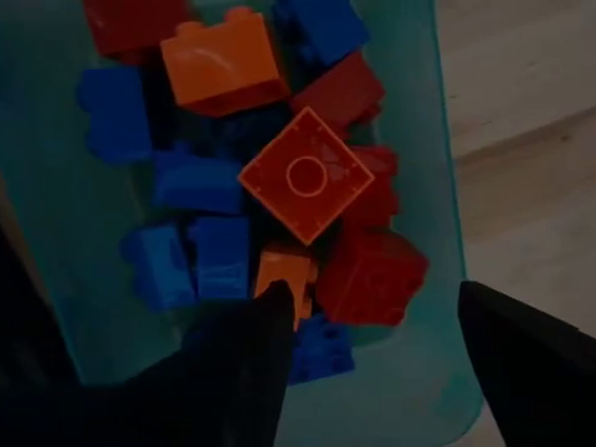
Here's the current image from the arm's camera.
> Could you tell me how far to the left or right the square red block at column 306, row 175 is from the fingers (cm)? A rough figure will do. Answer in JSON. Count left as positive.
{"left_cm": 2}
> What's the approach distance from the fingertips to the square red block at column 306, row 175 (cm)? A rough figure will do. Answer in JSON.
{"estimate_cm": 3}
